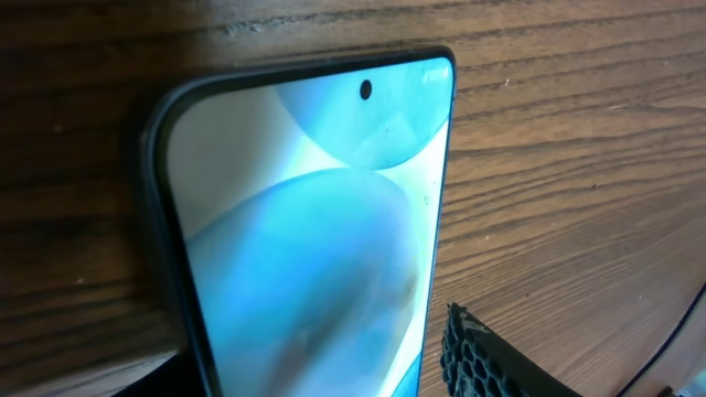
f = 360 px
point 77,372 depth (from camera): 80 mm.
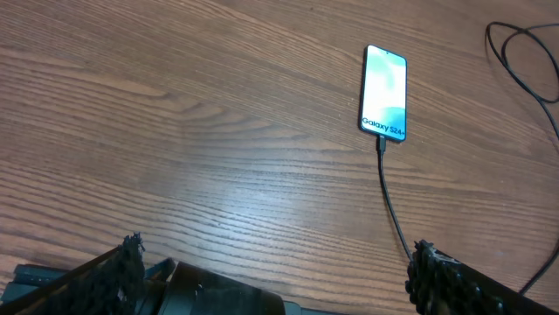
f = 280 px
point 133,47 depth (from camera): 344 mm.
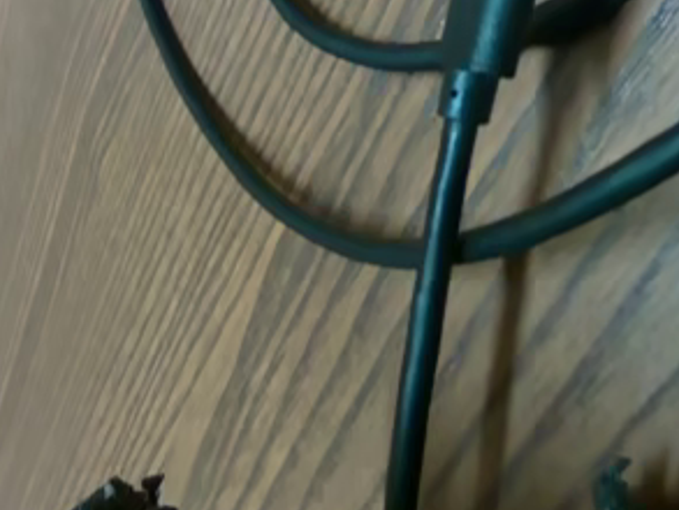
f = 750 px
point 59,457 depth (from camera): 241 mm.
